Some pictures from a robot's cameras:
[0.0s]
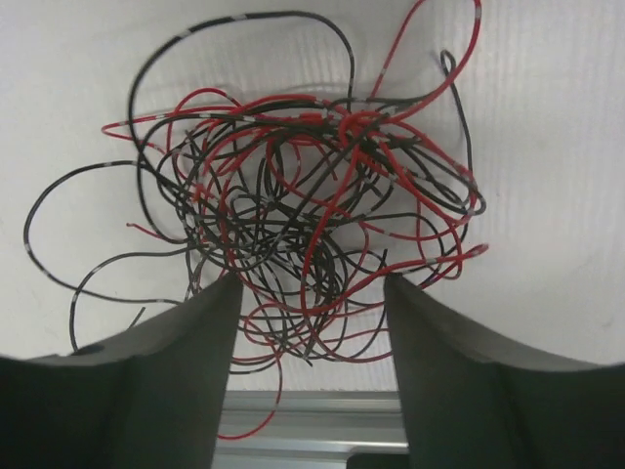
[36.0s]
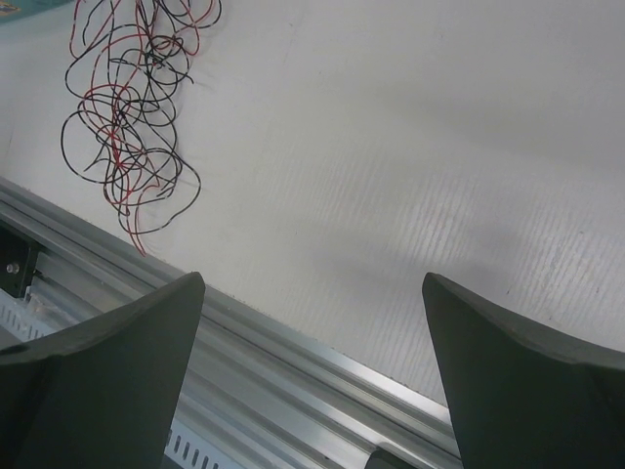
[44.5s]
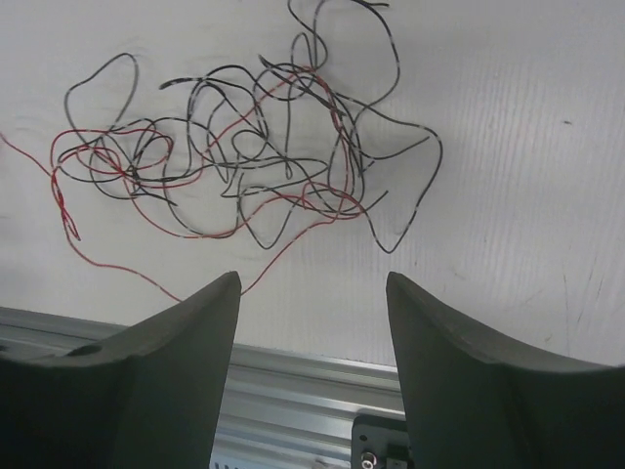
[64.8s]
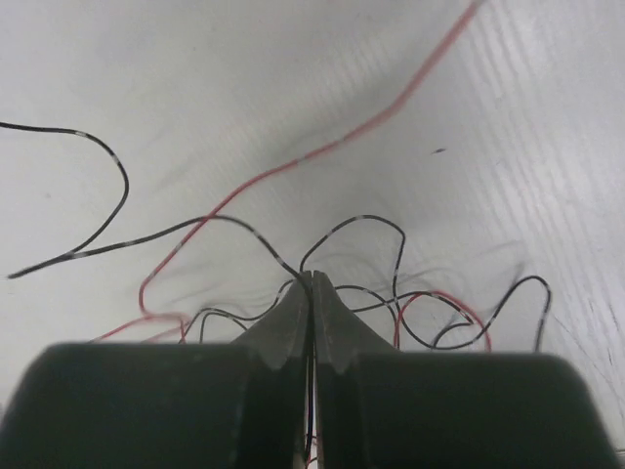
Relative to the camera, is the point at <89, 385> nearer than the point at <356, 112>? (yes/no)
Yes

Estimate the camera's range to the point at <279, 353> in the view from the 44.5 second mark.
~32.2 centimetres

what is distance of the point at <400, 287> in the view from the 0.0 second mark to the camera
~12.9 centimetres

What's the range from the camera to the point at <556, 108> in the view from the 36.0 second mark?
~22.7 centimetres

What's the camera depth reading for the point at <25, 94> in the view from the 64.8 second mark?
~19.7 centimetres

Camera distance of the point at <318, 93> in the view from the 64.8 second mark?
~15.9 centimetres

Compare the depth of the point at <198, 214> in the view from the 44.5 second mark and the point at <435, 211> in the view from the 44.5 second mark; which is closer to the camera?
The point at <435, 211> in the view from the 44.5 second mark

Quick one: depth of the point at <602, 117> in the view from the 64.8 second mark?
~13.8 centimetres

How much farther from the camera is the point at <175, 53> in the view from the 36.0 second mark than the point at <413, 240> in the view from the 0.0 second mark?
17.3 centimetres

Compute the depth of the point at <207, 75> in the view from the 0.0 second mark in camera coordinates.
~16.2 centimetres

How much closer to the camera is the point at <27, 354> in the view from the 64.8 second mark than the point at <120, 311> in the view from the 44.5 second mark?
5.9 centimetres

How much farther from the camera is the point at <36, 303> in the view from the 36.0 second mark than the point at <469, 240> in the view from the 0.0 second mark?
26.0 centimetres

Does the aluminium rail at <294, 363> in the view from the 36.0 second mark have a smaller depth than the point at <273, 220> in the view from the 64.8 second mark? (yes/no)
No

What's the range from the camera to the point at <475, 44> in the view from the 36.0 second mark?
~24.4 centimetres

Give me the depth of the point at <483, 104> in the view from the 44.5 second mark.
~22.7 centimetres

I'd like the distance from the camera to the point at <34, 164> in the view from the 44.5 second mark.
~33.3 centimetres

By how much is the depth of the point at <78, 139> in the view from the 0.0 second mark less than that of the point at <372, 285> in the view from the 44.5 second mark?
9.3 centimetres

